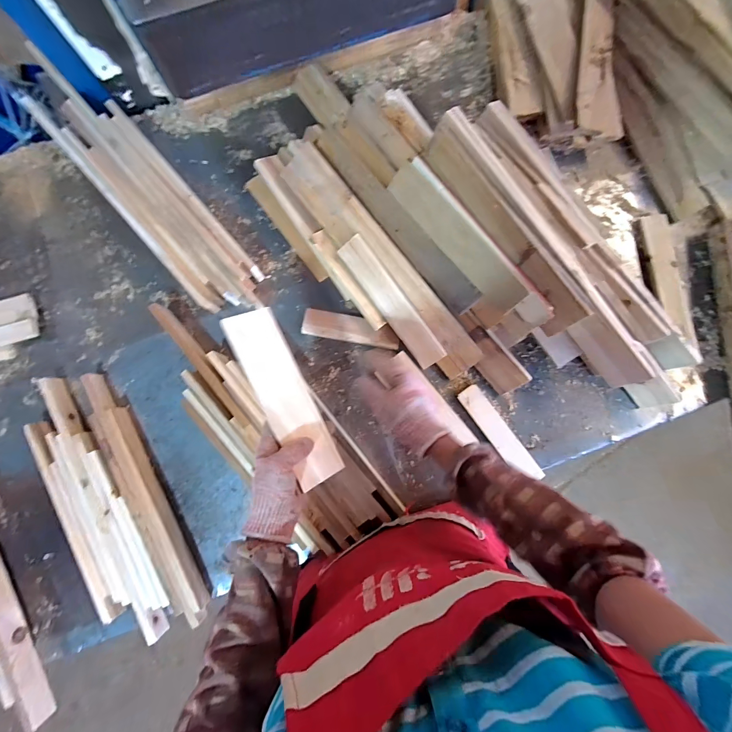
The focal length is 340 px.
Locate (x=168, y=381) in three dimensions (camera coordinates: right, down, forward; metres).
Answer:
(-0.391, 0.031, 0.666)

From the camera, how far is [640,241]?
2.347 feet

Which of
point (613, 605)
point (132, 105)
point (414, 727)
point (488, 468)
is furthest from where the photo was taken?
point (132, 105)

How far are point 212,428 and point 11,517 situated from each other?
1.424 ft

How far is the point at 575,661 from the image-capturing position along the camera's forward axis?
0.199m

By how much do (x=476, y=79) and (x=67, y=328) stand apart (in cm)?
101.7

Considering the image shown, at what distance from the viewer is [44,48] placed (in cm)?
59.2

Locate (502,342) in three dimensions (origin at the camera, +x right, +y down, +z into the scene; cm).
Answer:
(25.6, -4.4, 62.7)

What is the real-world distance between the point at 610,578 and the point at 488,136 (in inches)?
25.87

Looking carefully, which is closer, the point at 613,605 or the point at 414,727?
the point at 414,727

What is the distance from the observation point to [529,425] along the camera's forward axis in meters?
0.666

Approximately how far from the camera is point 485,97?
2.439 ft

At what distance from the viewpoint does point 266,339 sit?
0.470 m

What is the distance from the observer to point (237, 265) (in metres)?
0.627

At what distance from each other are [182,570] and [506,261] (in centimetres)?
77.4

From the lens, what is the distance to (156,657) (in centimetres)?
127.6

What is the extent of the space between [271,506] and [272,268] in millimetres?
478

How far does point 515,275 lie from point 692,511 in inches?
60.76

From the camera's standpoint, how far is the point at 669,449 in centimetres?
135.9

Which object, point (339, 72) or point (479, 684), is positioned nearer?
point (479, 684)

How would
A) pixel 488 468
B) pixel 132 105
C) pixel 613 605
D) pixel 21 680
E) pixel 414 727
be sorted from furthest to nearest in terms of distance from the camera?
pixel 132 105 > pixel 21 680 > pixel 488 468 > pixel 613 605 > pixel 414 727

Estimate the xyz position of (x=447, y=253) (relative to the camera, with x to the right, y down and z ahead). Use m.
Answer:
(0.144, -0.199, 0.594)

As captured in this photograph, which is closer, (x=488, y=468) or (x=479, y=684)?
(x=479, y=684)
